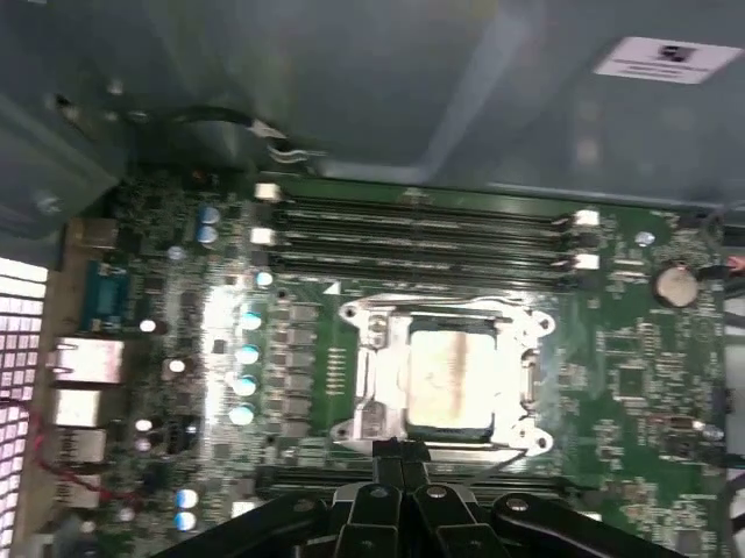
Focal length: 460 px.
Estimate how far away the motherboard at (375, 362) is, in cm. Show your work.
Real size ~ 30.8 cm
Endpoints: (54, 362), (722, 362)
Apparent size = 722 - 54 = 668 px
Depth = focal length * real size / apparent size = 460 * 30.8 / 668 = 21.2 cm
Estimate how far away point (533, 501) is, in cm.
11.2
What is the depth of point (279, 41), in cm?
13.0
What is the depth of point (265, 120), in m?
0.178
